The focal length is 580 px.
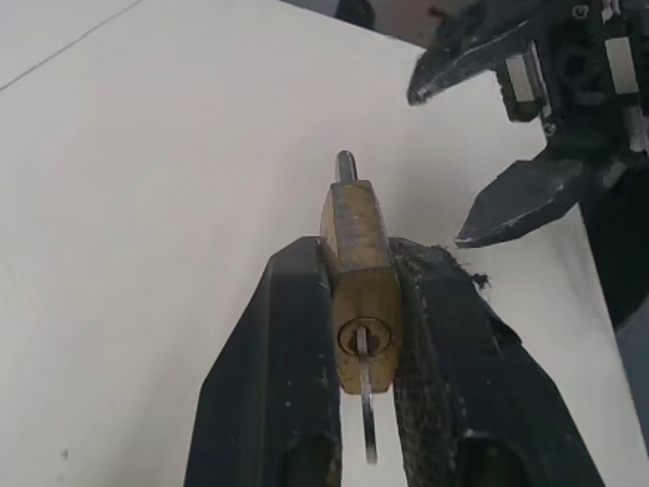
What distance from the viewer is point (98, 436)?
0.209 m

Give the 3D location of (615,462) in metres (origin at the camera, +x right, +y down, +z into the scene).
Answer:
(0.129, 0.097, 0.268)

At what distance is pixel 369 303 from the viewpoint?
0.087m

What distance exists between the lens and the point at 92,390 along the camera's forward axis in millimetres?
220

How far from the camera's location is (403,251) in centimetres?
9.4

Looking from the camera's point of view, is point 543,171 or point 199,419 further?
point 543,171

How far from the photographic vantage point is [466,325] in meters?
0.073

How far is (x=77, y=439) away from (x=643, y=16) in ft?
0.764

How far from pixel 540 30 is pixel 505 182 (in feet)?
0.168

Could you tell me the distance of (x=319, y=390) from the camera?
0.065 meters

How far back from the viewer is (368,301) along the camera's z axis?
0.286ft

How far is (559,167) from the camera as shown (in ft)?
0.647

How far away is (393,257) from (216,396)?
0.120ft

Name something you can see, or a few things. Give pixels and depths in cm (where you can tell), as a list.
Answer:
- padlock (359, 267): 8.7 cm
- thin silvery key (368, 415)

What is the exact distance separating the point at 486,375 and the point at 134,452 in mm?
175

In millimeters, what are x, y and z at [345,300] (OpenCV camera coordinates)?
(3, 8, 87)

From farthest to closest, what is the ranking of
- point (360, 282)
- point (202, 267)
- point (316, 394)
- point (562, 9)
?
1. point (202, 267)
2. point (562, 9)
3. point (360, 282)
4. point (316, 394)
